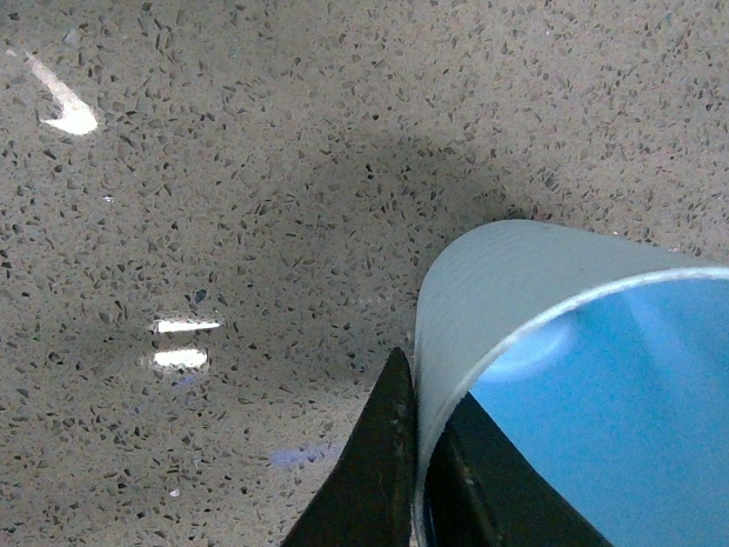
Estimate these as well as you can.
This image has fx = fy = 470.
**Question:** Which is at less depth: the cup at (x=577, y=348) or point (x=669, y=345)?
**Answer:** point (x=669, y=345)

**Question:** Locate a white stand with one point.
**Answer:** no white stand in this image

